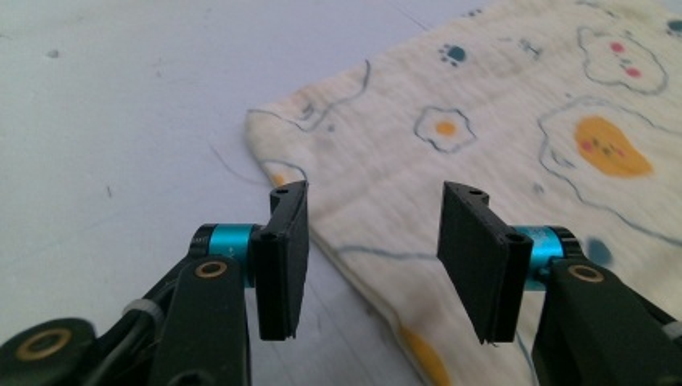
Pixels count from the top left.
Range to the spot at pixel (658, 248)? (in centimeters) 13.7 centimeters
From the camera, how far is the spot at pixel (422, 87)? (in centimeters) 18.1 centimeters
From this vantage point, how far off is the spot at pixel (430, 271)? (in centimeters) 12.6 centimeters
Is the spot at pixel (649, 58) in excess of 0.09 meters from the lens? yes
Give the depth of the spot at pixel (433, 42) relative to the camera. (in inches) 8.0 inches
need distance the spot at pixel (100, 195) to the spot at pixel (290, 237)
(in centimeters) 10.2 centimeters
